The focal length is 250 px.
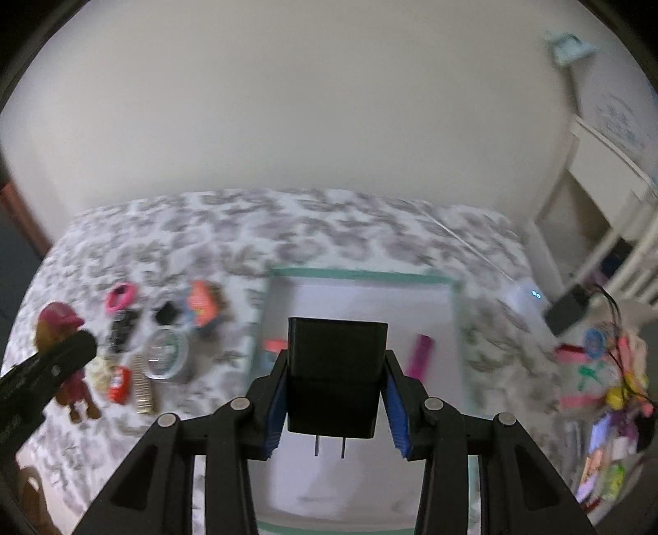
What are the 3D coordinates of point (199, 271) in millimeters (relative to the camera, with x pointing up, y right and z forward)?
(28, -204, 346)

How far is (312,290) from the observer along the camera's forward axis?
0.32 meters

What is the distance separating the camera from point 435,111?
320mm

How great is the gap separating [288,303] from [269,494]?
0.23 m

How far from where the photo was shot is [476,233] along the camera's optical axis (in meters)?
0.39

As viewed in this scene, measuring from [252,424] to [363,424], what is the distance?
4.9 cm

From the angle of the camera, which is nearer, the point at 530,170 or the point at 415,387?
the point at 415,387

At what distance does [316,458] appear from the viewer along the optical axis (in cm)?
21.3

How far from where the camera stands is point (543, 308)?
10.81 inches

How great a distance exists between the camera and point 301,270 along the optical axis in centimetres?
31.2

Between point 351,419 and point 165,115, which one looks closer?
point 351,419

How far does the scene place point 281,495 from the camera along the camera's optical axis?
0.619 ft

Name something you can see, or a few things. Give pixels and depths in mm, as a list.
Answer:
- black plug (335, 375): 97 mm
- green-rimmed tray (362, 275): 311 mm

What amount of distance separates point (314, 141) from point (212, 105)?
213 millimetres

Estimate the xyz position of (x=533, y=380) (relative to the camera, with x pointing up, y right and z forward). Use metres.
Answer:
(-0.122, 0.269, 0.247)

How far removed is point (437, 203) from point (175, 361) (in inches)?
19.41

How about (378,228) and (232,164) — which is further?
(232,164)

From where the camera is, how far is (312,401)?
9.7 cm
